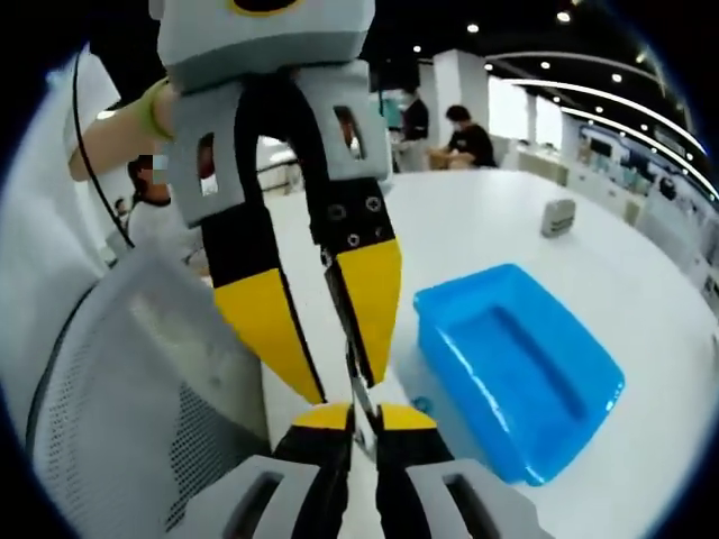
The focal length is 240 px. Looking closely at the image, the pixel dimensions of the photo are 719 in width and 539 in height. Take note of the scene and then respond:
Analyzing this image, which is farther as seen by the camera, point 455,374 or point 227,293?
point 455,374

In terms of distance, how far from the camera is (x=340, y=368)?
20.1 cm

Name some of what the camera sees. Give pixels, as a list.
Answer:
- yellow-green wristband [147,110]
- thin tweezers [342,310]

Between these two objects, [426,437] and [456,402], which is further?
[456,402]

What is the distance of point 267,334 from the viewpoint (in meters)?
0.065

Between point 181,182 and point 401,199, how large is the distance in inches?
20.64

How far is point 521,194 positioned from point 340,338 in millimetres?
678

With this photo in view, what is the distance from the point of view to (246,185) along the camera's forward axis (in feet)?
0.211

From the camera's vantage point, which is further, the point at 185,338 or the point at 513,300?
the point at 513,300

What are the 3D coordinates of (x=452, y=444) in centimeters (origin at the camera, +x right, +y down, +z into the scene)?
(6.5, 11.4, 13.7)

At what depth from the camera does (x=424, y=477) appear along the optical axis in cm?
4.6

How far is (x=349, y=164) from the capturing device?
69 mm

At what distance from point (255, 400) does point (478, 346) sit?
0.216 meters

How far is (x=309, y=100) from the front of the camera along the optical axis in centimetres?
6.2

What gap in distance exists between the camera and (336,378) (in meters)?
0.193

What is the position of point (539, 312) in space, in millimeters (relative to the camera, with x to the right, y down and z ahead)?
(163, 24, 176)

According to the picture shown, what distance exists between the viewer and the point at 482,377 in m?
0.173

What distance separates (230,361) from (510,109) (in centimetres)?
548.2
